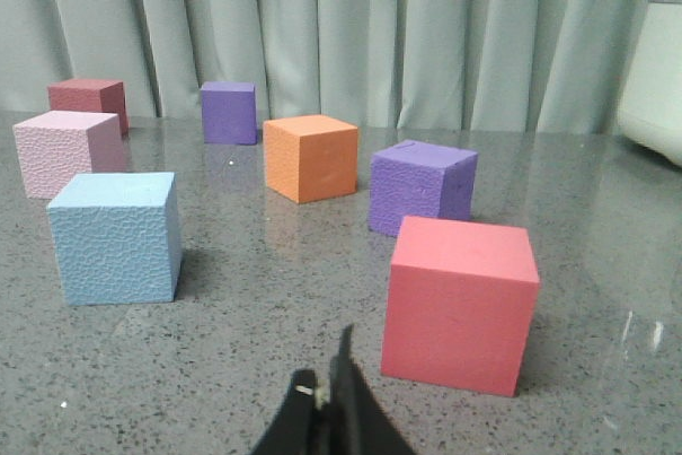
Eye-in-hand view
Prompt: What's the left-right separation from the fingertips to the red cube seen at column 465, row 279?
Response: 6 centimeters right.

Prompt: 6 centimeters forward along the gripper axis — would that still leave it short of the red cube seen at column 465, row 279? (yes/no)
Response: Yes.

